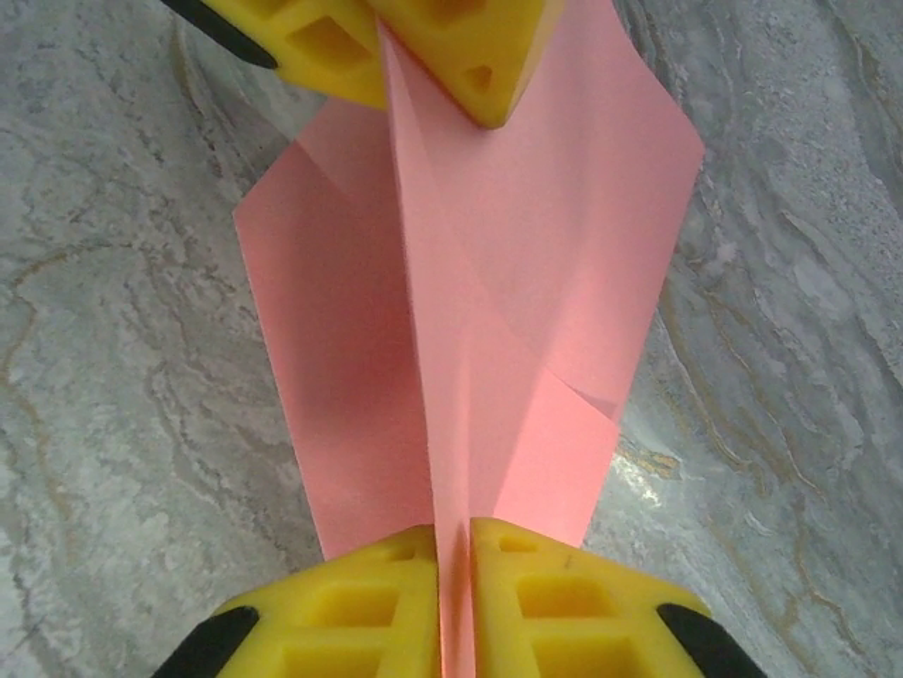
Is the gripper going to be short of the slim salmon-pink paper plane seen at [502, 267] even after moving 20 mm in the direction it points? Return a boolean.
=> True
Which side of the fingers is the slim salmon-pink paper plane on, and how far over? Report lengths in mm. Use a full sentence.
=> The left/right displacement of the slim salmon-pink paper plane relative to the tool tip is 10 mm right.
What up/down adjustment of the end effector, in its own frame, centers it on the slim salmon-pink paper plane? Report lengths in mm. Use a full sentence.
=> In the end effector frame, the vertical misalignment between the approach axis and the slim salmon-pink paper plane is 35 mm up.
